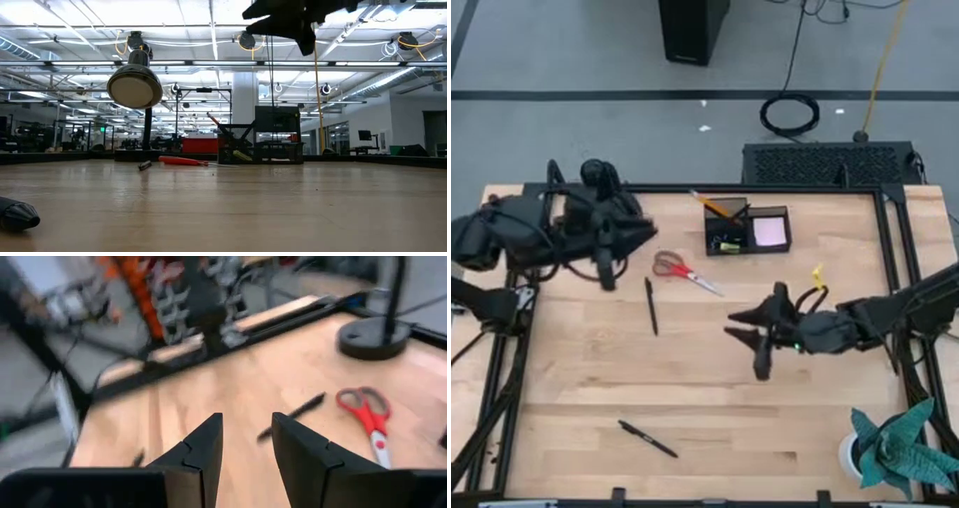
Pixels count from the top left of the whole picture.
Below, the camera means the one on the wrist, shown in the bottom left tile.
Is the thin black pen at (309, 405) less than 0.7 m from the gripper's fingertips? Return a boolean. true
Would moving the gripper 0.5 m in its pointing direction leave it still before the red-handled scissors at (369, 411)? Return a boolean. false
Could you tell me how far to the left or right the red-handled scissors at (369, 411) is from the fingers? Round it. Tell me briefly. Around 0.20 m to the right.
